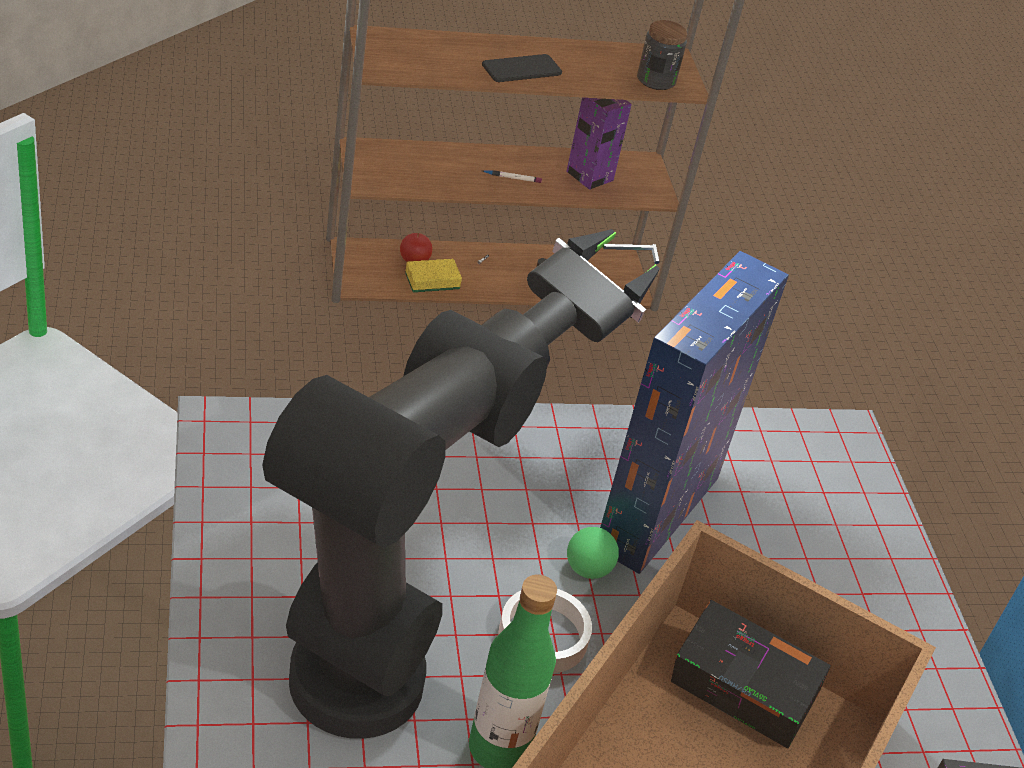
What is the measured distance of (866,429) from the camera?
1.859 m

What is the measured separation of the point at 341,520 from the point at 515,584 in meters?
0.451

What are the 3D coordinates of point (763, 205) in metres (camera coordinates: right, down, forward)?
(0.632, -0.449, 3.810)

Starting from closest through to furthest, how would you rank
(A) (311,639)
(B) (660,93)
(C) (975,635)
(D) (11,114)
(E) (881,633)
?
(A) (311,639)
(E) (881,633)
(C) (975,635)
(B) (660,93)
(D) (11,114)

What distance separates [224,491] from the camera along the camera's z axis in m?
1.623

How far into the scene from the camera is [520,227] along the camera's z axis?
3582 mm

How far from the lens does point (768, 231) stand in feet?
12.229

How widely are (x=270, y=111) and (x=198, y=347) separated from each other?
0.913 metres

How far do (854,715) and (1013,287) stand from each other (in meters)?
2.425

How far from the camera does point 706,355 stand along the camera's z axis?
143.5 centimetres

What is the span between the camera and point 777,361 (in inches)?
132.13

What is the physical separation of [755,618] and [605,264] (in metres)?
2.035

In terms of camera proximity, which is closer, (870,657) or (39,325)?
(870,657)

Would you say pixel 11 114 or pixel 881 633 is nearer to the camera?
pixel 881 633

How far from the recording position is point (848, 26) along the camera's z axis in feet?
15.121

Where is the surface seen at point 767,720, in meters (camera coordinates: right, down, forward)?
(0.246, 0.324, 1.461)

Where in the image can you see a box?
(690, 406)

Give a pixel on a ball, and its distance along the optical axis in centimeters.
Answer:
(592,552), 157.4 centimeters

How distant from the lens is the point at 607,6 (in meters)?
4.467
